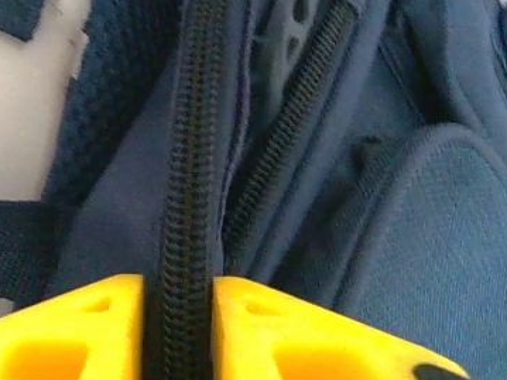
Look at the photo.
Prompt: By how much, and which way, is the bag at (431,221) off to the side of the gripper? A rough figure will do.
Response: right: 7 cm

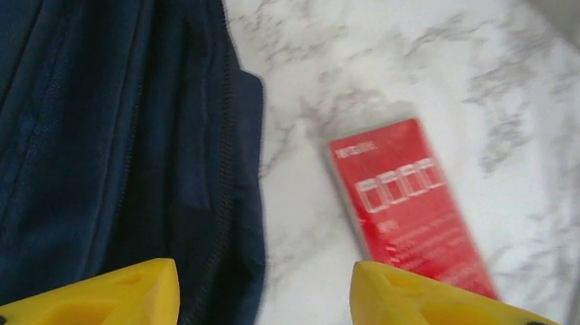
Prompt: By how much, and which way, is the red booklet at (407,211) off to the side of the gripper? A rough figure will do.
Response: right: 8 cm

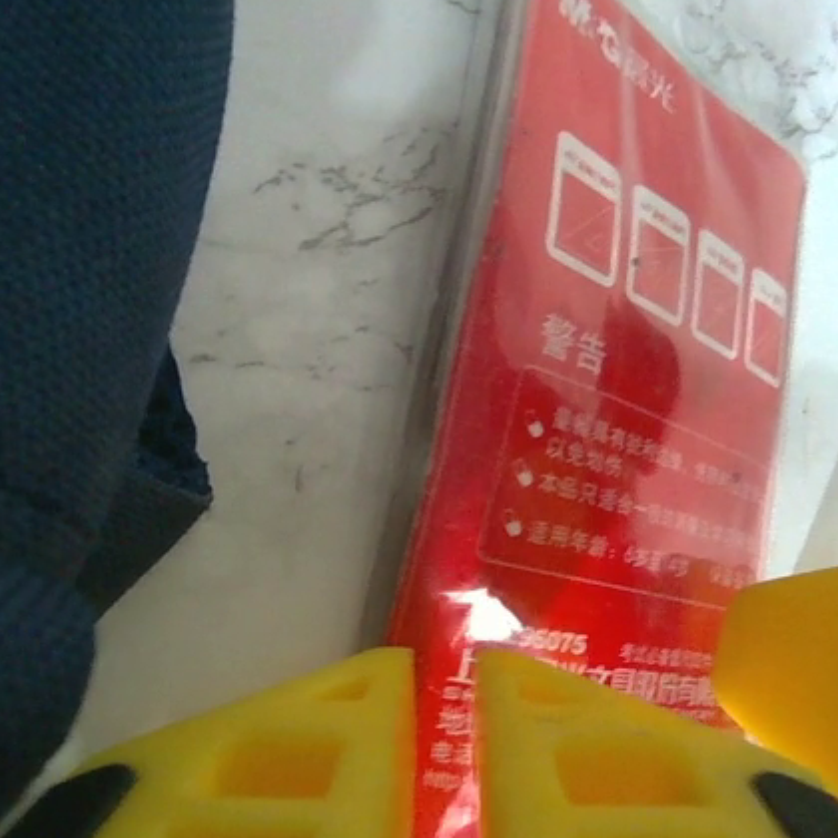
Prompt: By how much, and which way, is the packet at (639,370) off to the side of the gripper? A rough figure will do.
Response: right: 3 cm

